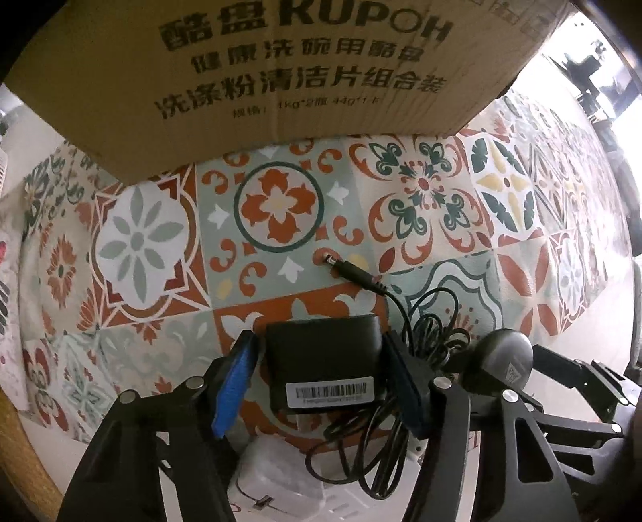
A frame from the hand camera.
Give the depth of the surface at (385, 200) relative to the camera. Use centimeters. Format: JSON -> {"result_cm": 13.7}
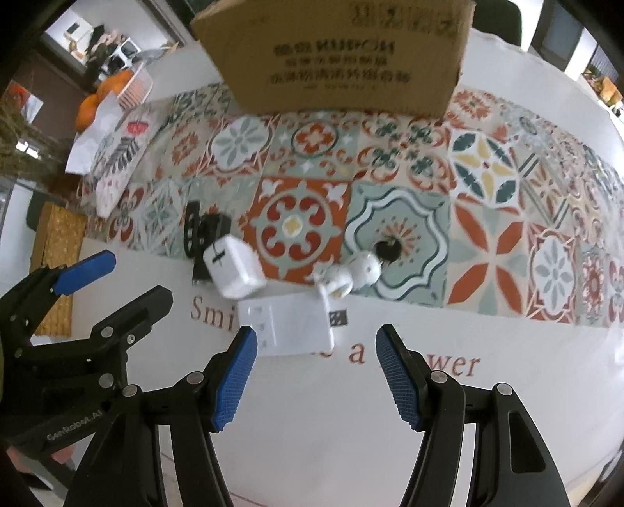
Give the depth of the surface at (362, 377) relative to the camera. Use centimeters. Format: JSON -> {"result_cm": 18.0}
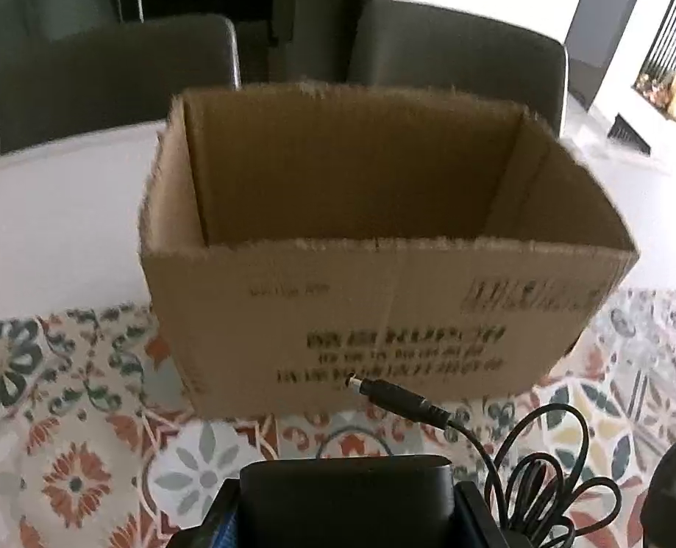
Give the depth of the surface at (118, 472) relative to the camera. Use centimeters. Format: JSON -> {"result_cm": 24.3}
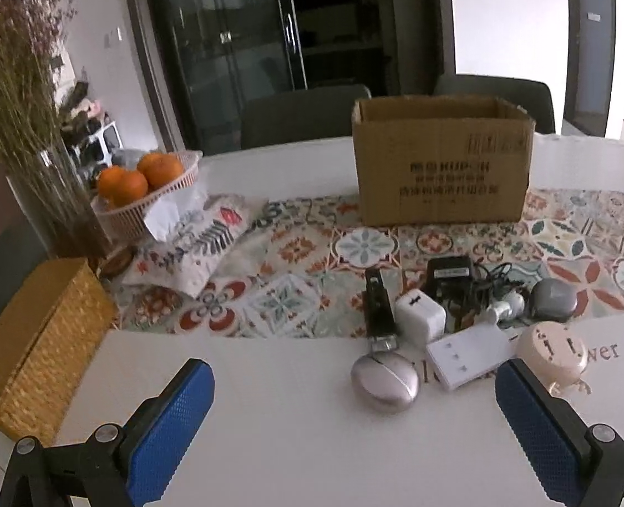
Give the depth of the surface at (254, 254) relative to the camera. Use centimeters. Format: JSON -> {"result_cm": 48.2}
